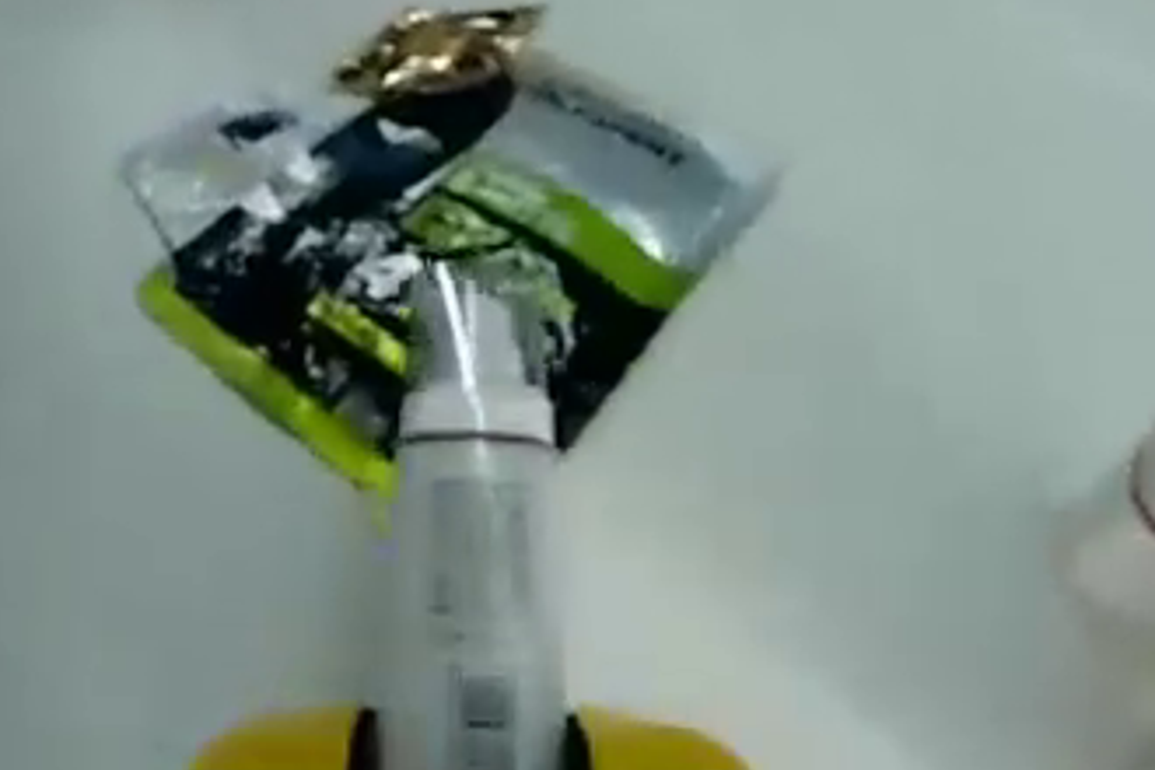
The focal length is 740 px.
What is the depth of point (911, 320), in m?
0.175
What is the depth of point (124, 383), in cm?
16.6
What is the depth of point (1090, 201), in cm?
21.1
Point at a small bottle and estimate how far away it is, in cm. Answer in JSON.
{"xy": [470, 708], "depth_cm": 9.7}
